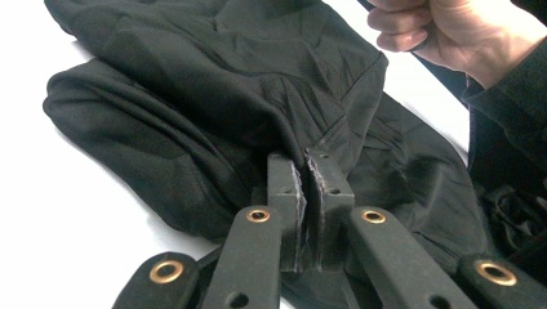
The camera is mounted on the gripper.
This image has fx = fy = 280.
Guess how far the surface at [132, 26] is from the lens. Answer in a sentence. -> The surface at [132, 26] lies at roughly 10.9 centimeters from the camera.
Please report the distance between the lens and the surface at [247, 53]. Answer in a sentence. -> Looking through the camera, the surface at [247, 53] is about 13.8 centimeters away.
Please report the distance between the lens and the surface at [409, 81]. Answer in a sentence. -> The distance from the camera to the surface at [409, 81] is 31.7 centimeters.
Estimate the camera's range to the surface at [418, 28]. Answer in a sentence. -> The z-distance from the camera to the surface at [418, 28] is 22.3 centimeters.
